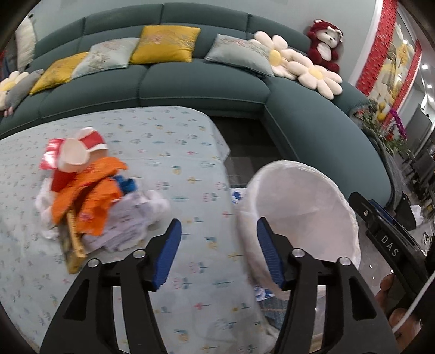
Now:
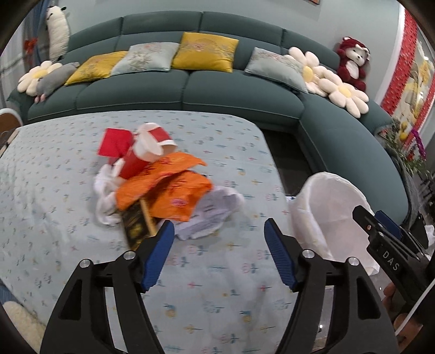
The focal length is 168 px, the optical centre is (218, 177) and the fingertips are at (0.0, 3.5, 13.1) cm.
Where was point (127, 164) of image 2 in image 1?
[55, 177]
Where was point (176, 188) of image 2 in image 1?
[87, 200]
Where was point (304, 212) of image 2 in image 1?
[248, 215]
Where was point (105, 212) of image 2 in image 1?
[48, 226]
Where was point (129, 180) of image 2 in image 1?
[60, 193]
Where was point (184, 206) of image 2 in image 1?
[92, 220]
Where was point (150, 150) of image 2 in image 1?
[68, 161]
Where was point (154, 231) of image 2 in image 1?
[77, 245]
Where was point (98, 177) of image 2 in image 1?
[40, 192]
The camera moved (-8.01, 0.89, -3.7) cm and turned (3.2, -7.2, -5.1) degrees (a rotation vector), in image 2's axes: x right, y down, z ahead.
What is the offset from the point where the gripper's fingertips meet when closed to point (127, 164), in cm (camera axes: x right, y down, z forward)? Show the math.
In image 1: (55, 177)
Lens distortion: too large to triangulate
Depth by eye ≈ 21.8 cm
Right of the camera ≈ -13.2 cm
Down from the camera ≈ -1.8 cm
Offset = (right, down, depth) - fingertips = (-13.2, -1.8, 21.8) - (0.0, 3.5, 13.1) = (-13.2, -5.3, 8.7) cm
Between the fingers? no
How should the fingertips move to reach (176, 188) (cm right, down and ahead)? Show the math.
In image 1: (87, 200)
Lens distortion: too large to triangulate
Depth by eye ≈ 20.1 cm
Right of the camera = (x - centre x) · depth / focal length = (176 - 218) · 20.1 / 168 = -5.0 cm
Down from the camera = (y - centre y) · depth / focal length = (188 - 177) · 20.1 / 168 = 1.3 cm
Offset = (right, down, depth) - fingertips = (-5.0, 1.3, 20.1) - (0.0, 3.5, 13.1) = (-5.0, -2.2, 7.0) cm
Between the fingers? no
